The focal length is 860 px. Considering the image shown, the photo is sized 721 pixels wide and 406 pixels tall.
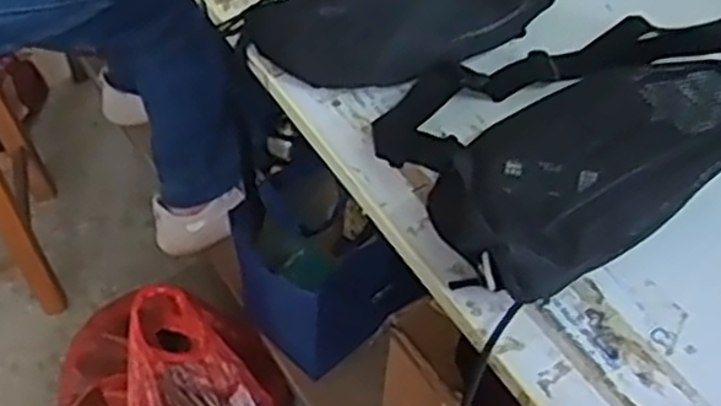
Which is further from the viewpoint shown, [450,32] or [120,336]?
[120,336]

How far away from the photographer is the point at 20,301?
4.798 ft

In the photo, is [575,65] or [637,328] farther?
[575,65]

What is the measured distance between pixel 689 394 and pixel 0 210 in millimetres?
1027

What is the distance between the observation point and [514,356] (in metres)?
0.572

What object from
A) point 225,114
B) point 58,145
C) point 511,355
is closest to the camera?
point 511,355

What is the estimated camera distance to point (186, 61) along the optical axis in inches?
43.13

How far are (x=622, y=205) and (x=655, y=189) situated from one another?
0.102 ft

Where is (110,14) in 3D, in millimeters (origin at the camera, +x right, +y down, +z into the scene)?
(-311, -234, 1080)

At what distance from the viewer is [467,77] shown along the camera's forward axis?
0.696 meters

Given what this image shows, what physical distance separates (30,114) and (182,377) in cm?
75.2

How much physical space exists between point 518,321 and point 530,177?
0.325 ft

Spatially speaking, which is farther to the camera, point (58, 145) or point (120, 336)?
point (58, 145)

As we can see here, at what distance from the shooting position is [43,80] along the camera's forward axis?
173.4cm

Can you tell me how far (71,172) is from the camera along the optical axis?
1665 millimetres

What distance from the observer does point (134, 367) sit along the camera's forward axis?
1.124m

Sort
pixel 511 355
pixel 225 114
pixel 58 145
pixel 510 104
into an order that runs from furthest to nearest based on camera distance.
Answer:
pixel 58 145, pixel 225 114, pixel 510 104, pixel 511 355

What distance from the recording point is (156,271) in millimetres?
1508

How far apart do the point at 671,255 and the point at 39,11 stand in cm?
69.3

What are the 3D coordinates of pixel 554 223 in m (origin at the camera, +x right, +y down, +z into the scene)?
(0.124, 0.014, 0.554)

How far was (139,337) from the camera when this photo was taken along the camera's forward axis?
1.131 metres

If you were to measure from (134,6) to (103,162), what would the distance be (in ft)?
2.112

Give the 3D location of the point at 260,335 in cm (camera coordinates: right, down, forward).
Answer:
(-15.0, 19.9, 128.0)
